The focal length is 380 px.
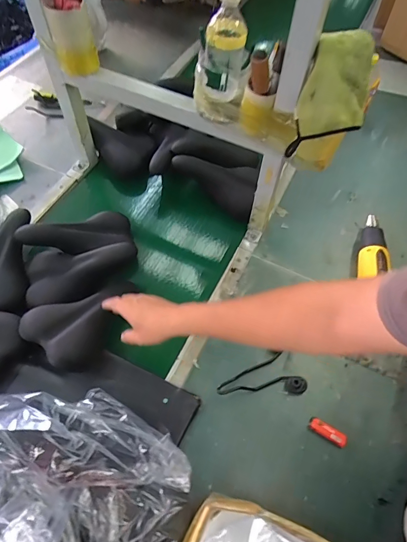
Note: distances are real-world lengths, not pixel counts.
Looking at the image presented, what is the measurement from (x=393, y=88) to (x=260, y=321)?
1.293m

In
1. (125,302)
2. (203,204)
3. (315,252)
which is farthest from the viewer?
(203,204)

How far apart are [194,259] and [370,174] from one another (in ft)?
2.002

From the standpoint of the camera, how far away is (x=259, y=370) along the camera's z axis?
0.793 metres

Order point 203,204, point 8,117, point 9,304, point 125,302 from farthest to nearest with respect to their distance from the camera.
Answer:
1. point 8,117
2. point 203,204
3. point 9,304
4. point 125,302

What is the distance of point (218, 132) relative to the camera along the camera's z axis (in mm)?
803

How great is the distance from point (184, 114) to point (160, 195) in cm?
32.7

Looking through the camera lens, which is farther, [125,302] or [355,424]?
[355,424]

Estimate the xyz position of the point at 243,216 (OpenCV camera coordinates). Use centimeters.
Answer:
(10.9, -14.9, 101.8)

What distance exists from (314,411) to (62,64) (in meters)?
0.932

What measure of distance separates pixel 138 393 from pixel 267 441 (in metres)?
0.271

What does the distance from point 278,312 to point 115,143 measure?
76.9 cm

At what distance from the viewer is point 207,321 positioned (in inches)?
21.82

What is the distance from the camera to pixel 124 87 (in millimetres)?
852

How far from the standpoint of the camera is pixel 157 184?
3.569ft

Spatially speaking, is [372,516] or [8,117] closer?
[372,516]

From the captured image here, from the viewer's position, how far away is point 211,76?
0.680 metres

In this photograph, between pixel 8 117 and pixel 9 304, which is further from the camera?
pixel 8 117

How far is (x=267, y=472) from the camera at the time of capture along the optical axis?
70.7 centimetres

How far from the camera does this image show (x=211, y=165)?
98.9 centimetres

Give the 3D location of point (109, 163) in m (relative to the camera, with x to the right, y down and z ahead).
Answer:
(-0.275, -0.315, 1.112)

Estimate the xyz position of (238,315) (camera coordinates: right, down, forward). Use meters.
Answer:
(0.050, 0.063, 0.532)

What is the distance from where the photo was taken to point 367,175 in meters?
1.101
